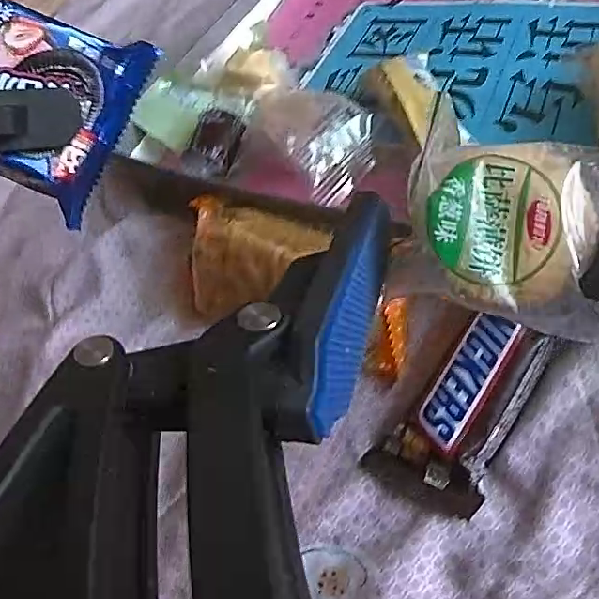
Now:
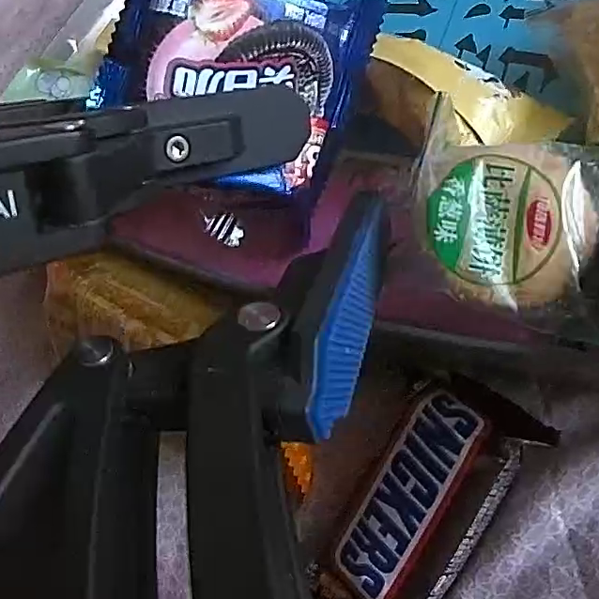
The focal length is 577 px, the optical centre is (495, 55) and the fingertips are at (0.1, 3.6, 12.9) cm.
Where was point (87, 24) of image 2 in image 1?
[210, 51]
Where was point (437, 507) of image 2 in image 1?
[496, 370]
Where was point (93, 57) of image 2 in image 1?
[221, 77]
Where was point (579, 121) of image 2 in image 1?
[594, 126]
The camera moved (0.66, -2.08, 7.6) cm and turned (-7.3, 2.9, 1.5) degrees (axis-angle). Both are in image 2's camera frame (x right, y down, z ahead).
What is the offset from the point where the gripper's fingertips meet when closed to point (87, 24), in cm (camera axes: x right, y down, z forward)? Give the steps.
Same point in image 1: (210, 51)
Lens distortion: too large to triangulate
Depth by eye: about 21.9 cm
Right of the camera: about -19.0 cm
Down from the camera: about -1.4 cm
From the fingertips = (right, down, depth) - fingertips = (-19.0, -1.4, 21.9) - (0.1, 3.6, 12.9) = (-19.1, -5.0, 9.0) cm
Is that point where the fingertips would close? no
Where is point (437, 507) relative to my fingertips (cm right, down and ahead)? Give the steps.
Same point in image 1: (496, 370)
Lens distortion: too large to triangulate
Depth by eye: about 9.5 cm
Right of the camera: about -1.3 cm
Down from the camera: about 9.7 cm
From the fingertips = (right, down, depth) - fingertips = (-1.3, 9.7, 9.5) - (0.1, 3.6, 12.9) = (-1.4, 6.1, -3.4) cm
Is that point where the fingertips would close? no
